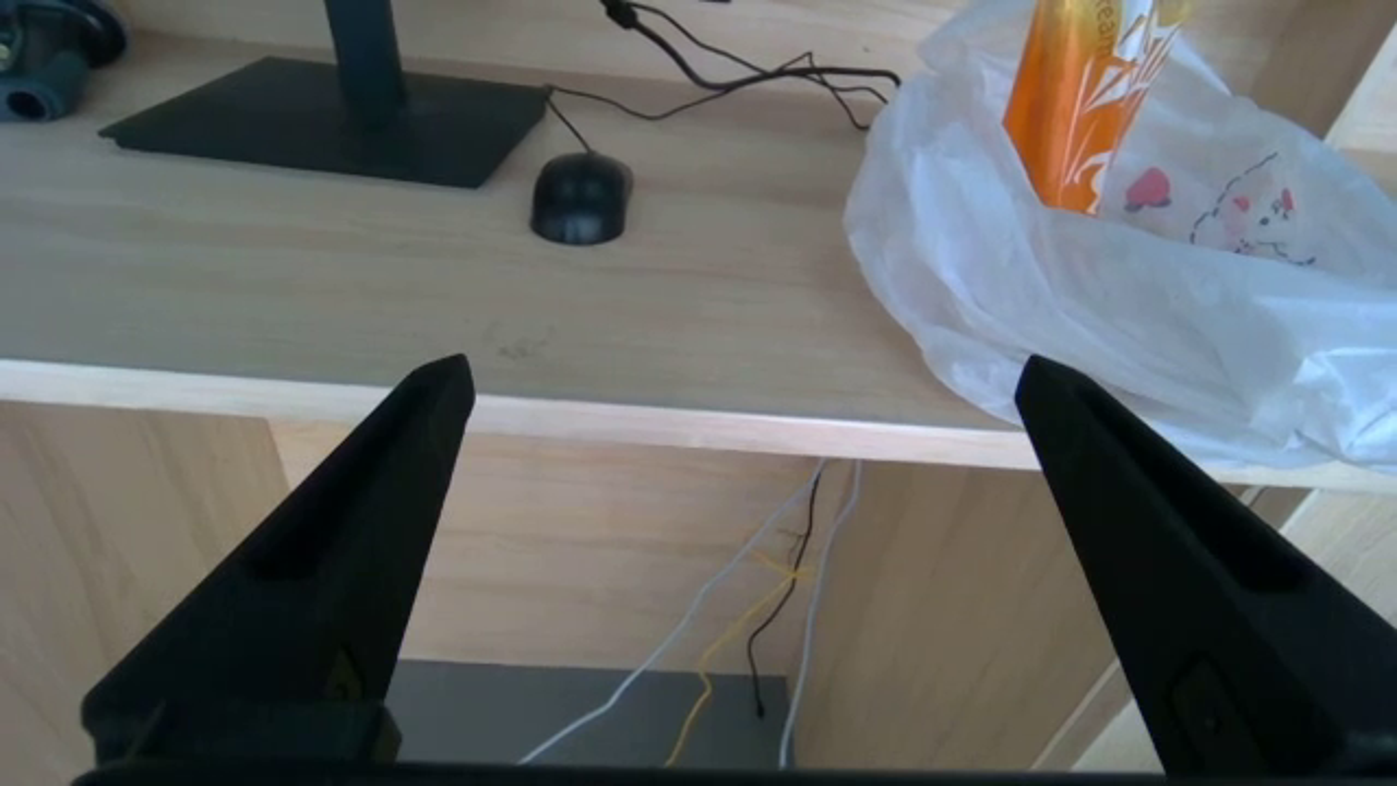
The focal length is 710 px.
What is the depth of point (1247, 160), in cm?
37.8
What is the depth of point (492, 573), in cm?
100.2
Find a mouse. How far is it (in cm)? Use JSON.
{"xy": [583, 197], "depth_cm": 37.0}
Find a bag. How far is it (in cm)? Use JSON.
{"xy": [1157, 284], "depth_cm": 21.3}
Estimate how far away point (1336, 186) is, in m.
0.332
